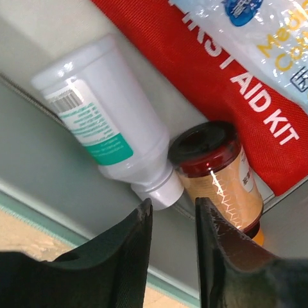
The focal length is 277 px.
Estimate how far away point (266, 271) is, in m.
0.041
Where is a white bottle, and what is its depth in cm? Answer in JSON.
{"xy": [103, 122], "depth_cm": 13.1}
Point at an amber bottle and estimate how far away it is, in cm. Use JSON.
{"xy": [219, 173], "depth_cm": 15.8}
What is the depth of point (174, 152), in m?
0.167
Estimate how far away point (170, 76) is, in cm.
15.7
